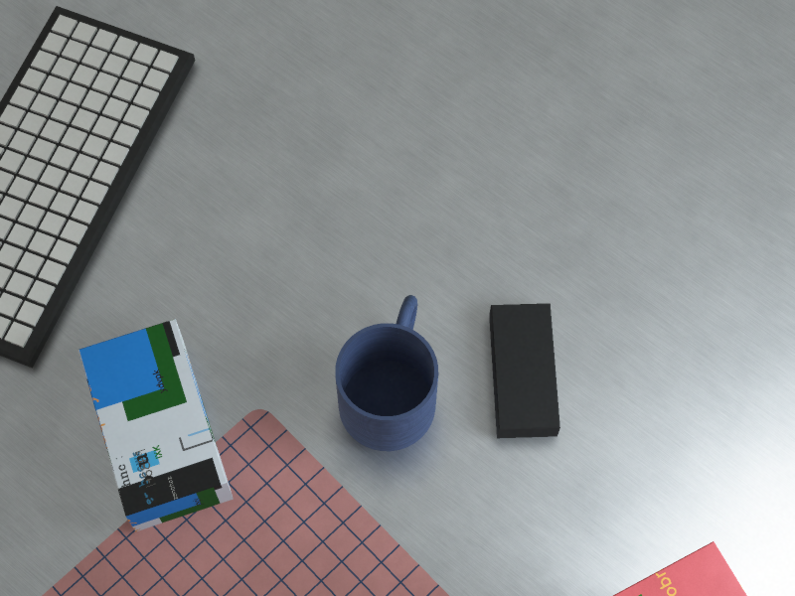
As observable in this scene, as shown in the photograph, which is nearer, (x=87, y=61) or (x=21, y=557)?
(x=21, y=557)

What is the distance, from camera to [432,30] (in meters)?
1.262

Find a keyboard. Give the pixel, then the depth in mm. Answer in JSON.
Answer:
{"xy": [71, 160], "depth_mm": 1192}

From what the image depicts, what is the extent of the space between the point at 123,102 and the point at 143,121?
0.080 feet

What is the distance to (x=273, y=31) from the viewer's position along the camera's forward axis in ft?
4.137

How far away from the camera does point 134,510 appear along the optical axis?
104.7 centimetres

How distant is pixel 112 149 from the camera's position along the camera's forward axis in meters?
1.196

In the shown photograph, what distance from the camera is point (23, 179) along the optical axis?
1.185 meters

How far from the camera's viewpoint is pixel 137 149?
1200 mm

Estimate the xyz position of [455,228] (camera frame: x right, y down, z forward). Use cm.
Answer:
(4.7, -5.6, 118.8)

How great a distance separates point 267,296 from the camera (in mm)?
1164

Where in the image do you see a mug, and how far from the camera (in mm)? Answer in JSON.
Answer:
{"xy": [388, 382], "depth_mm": 1132}

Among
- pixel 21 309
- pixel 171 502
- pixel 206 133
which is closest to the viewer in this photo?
pixel 171 502

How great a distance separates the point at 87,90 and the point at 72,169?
0.076 m

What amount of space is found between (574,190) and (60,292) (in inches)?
16.66

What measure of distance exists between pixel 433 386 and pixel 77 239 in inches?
12.66

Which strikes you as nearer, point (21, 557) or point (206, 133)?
point (21, 557)

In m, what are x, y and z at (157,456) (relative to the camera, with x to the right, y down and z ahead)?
(-0.174, 0.115, 1.063)

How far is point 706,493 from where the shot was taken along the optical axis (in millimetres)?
1103
